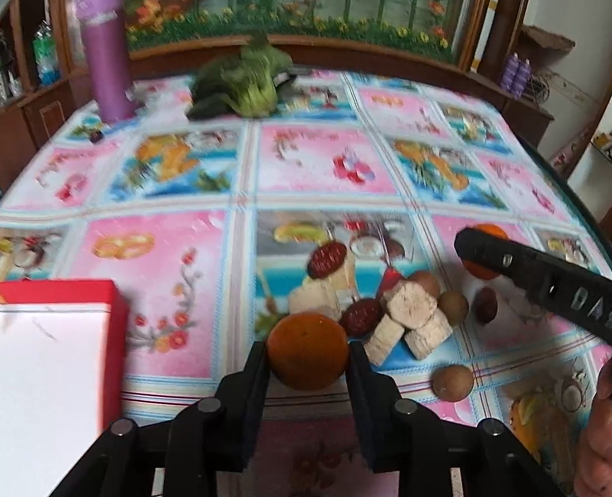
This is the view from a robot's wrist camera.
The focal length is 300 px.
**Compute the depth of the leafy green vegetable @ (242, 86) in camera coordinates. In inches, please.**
~11.6 in

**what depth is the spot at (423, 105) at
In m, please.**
~0.431 m

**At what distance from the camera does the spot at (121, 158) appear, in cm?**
~26.9 cm

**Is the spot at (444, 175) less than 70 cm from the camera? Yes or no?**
Yes

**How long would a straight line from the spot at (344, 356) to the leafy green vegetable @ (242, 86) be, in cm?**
~30.7 cm

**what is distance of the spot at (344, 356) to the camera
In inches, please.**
~4.2 in

